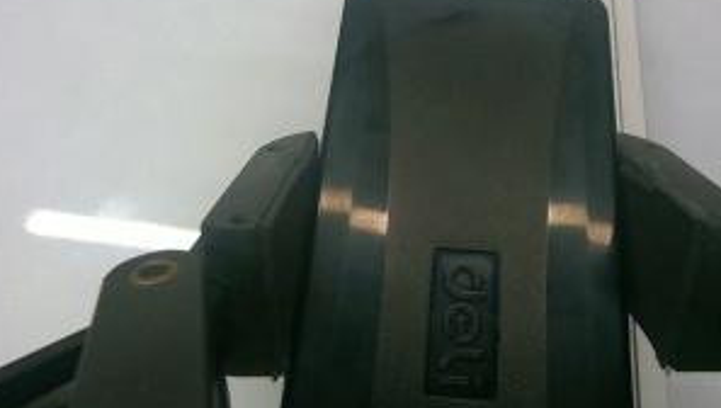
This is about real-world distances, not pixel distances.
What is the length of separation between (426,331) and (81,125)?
0.441 ft

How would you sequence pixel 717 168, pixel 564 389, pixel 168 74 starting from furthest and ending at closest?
pixel 168 74, pixel 717 168, pixel 564 389

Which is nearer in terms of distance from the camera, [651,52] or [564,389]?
[564,389]

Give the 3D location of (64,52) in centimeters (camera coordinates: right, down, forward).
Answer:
(-9.2, -4.8, 17.3)

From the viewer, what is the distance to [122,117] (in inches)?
6.42

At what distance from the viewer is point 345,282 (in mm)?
76

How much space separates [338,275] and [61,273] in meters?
0.107

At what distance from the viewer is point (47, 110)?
166 mm

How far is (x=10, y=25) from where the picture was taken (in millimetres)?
179

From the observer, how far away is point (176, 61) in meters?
0.168

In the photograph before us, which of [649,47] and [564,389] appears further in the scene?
[649,47]

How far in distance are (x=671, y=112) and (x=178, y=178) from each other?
149 millimetres

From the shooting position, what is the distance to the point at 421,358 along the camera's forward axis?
2.83 inches

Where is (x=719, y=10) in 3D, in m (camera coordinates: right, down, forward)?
(0.124, -0.066, 0.165)

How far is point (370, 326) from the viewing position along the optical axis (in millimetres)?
74

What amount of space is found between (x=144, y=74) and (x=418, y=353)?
0.135 metres

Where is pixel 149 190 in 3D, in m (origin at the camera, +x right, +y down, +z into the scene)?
(-0.058, -0.004, 0.154)

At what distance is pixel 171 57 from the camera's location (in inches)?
6.66

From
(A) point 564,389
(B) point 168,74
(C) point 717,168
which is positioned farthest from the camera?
(B) point 168,74

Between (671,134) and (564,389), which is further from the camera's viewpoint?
(671,134)

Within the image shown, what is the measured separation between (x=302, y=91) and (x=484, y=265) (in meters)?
0.103

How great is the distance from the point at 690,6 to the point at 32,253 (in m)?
0.217

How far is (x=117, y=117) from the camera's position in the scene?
0.163m
